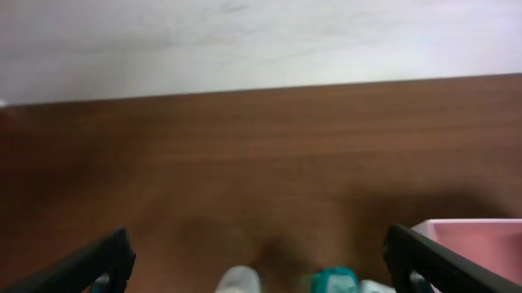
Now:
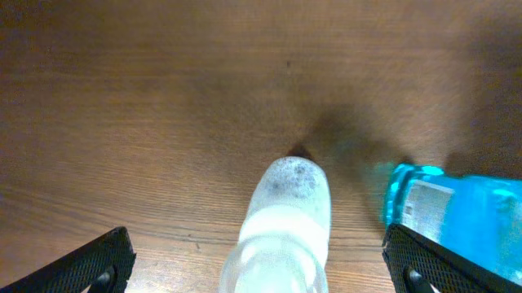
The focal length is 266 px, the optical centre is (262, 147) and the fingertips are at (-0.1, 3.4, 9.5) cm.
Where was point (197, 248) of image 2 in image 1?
out of view
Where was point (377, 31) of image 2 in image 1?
[294, 192]
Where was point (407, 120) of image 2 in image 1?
[318, 245]
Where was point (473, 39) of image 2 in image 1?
[347, 194]
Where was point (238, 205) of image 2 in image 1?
out of view
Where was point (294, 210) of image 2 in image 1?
out of view
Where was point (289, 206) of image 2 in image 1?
[239, 291]
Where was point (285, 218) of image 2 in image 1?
out of view
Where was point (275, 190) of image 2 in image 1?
[230, 285]
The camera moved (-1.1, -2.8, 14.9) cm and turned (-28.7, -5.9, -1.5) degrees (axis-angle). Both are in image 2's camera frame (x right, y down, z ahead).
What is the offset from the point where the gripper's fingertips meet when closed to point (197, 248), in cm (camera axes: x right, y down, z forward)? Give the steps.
Same point in image 1: out of view, so can't triangulate
Estimated depth ≈ 26.0 cm
Right of the camera = (x - centre x) · depth / focal length = (197 - 262) · 26.0 / 266 = -6.4 cm
Down from the camera = (y - centre y) · depth / focal length = (248 - 147) · 26.0 / 266 = 9.9 cm
Offset = (right, down, depth) - fingertips = (-6.4, 9.9, 26.0) - (-0.1, 3.4, 9.5) = (-6.3, 6.5, 16.5) cm
Between the fingers? no
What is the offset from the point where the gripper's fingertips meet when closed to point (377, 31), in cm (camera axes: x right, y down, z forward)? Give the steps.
Same point in image 1: (294, 192)
Lens distortion: small
Without the rotation = (294, 192) rotated by (28.7, 5.9, 1.5) degrees = (325, 56)
Parallax in x = 325 - 377 = -52 px
Pixels from centre = 325 - 262 = 63 px
Depth = (focal length · move right - pixels from centre · move ahead) / parallax = (266 · (-1.1) - 63 · 14.9) / (-52) = (-292.6 - 938.7) / (-52) = -1231.3 / (-52) = 23.7 cm
Right of the camera ≈ 10.4 cm
Down from the camera ≈ -10.5 cm
Offset = (right, down, depth) - fingertips = (10.4, -10.5, 23.7) - (-0.1, 3.4, 9.5) = (10.5, -13.9, 14.2) cm
Between the fingers? no
